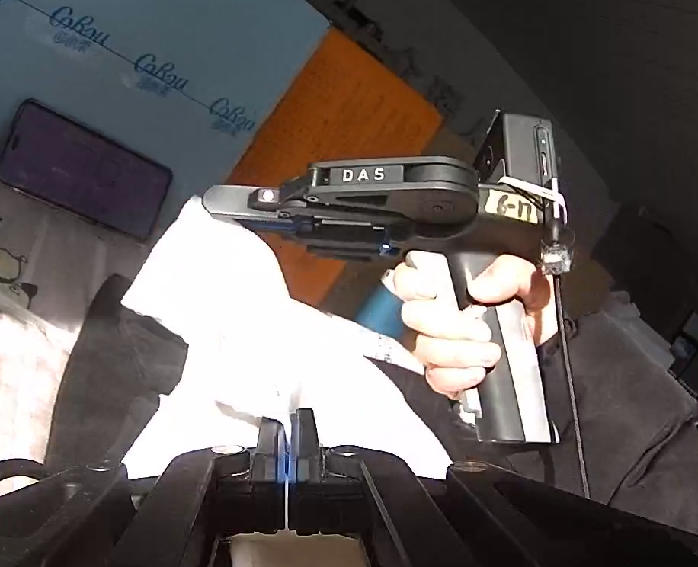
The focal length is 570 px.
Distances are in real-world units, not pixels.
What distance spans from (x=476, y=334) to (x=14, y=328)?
0.755ft

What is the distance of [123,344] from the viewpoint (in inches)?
11.26

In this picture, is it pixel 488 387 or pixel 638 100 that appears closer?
pixel 488 387

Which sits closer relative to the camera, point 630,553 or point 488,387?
point 630,553

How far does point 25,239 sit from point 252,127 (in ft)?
0.90

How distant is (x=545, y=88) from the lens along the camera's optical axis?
15.649 feet

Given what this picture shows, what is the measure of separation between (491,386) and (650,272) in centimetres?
694.0

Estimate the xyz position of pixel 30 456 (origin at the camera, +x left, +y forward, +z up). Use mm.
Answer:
(118, 183, -66)

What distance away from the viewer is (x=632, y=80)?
348.3cm

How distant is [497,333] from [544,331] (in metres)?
0.04

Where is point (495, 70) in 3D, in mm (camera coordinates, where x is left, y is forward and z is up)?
(-1354, 4793, 1912)

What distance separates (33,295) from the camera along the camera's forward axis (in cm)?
27.5

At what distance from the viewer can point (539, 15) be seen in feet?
11.75

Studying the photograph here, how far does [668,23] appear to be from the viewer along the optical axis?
8.280 feet

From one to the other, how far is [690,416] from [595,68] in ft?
13.69

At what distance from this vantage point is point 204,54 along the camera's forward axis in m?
0.47

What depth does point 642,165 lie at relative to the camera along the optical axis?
471.6 cm

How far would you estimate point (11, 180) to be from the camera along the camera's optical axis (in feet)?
1.28

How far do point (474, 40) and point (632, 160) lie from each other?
184.3 centimetres

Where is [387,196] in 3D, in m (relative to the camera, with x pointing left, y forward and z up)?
(-0.019, 0.274, 0.042)

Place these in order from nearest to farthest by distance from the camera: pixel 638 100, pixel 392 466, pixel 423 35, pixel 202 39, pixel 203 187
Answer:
pixel 392 466
pixel 202 39
pixel 203 187
pixel 638 100
pixel 423 35

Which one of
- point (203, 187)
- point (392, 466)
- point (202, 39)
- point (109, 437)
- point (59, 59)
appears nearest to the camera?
point (392, 466)

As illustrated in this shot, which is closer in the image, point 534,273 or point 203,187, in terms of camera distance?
point 534,273
